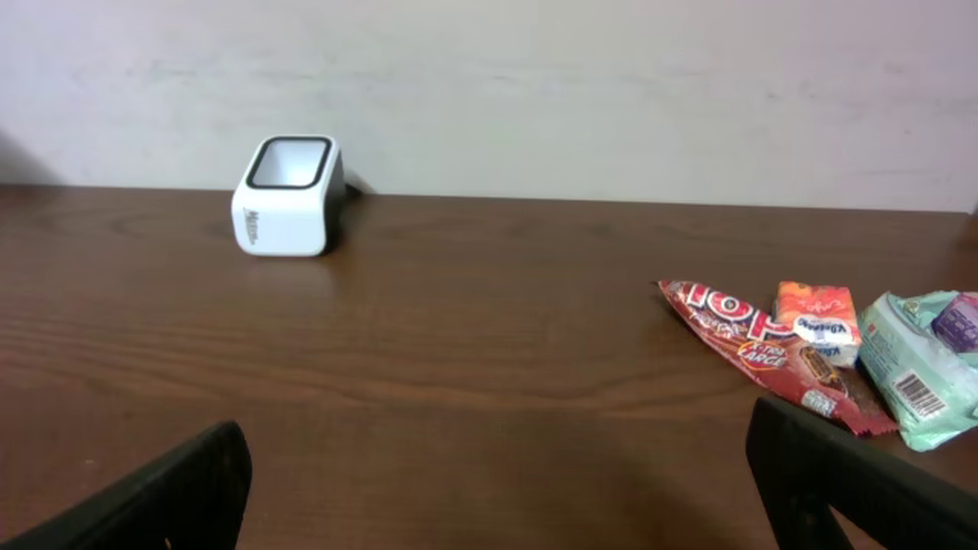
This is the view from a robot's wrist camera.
measured fingertip distance to the red wrapper = 32 cm
measured fingertip distance to the pale blue packet @ (x=922, y=375) = 34 cm
jaw tip to the orange packet @ (x=815, y=320) distance = 35 cm
axial distance tip to the scanner = 38 cm
required lateral move for the scanner = Left
